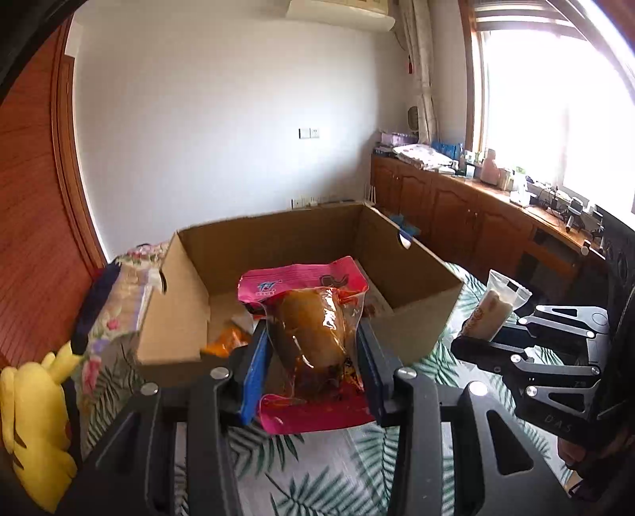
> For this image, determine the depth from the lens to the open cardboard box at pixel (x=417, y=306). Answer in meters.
approx. 0.191 meters
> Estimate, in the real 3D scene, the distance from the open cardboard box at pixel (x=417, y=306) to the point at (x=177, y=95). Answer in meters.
approx. 1.936 meters
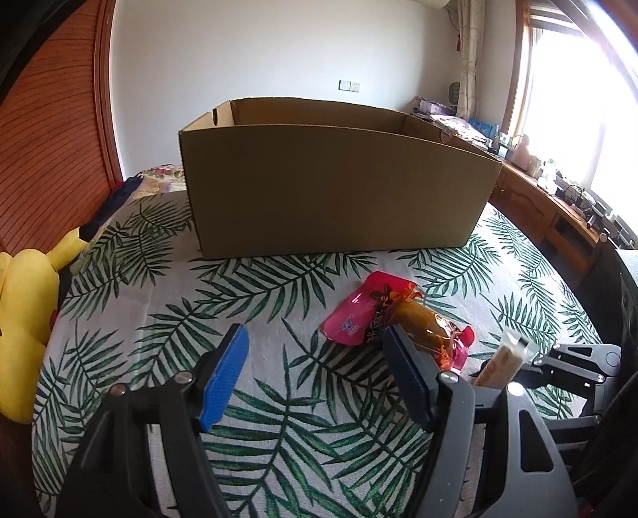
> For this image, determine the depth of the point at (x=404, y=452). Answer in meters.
approx. 0.110 meters
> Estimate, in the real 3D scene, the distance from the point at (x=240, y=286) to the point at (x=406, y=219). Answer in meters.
approx. 0.165 meters
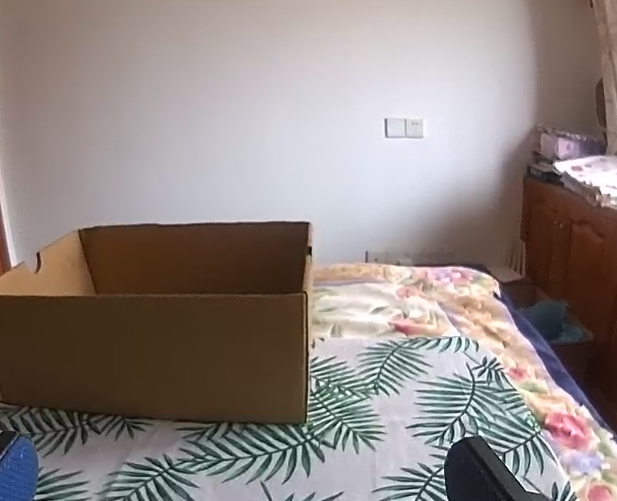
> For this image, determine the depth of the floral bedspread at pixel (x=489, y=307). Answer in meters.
approx. 1.249 meters
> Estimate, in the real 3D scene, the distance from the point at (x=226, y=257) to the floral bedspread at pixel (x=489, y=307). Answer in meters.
approx. 0.883 meters
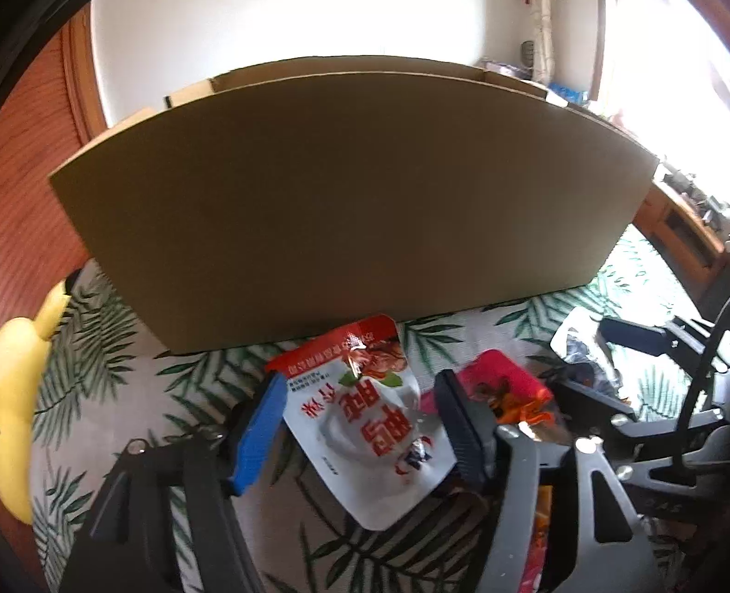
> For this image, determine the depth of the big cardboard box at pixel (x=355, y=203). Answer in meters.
approx. 0.087 meters
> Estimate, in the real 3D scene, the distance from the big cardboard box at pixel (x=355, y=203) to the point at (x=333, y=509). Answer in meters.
approx. 0.118 meters
